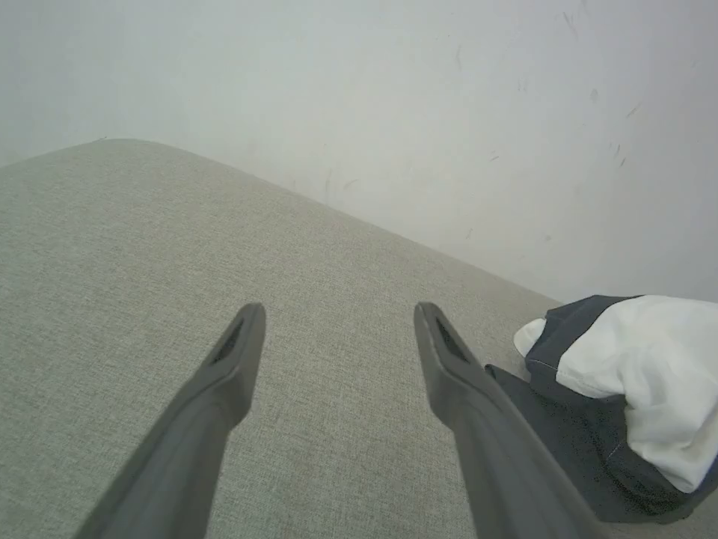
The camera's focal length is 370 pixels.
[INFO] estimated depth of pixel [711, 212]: 57 cm
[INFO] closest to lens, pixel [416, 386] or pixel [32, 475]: pixel [32, 475]
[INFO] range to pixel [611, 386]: 25 cm
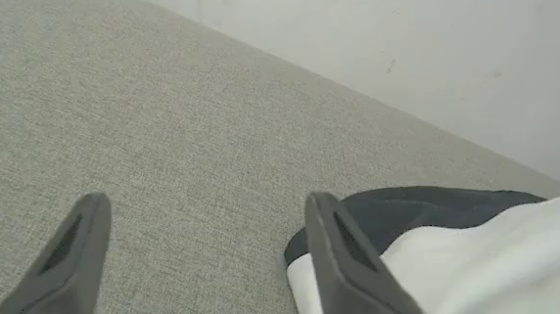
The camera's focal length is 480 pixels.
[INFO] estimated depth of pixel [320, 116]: 38 cm
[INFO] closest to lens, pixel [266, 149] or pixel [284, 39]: pixel [266, 149]
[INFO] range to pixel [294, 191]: 29 cm
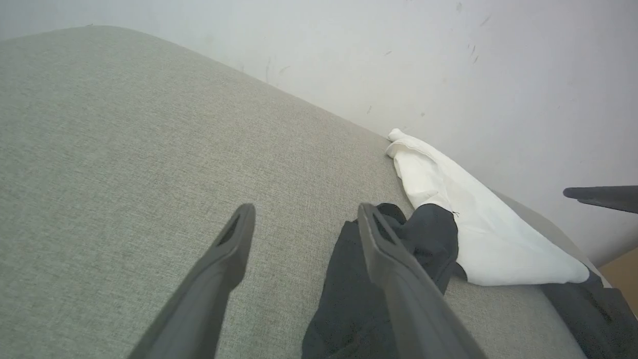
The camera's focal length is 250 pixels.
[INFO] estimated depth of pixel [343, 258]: 21 cm
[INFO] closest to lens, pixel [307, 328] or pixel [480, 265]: pixel [307, 328]
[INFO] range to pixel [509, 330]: 24 cm
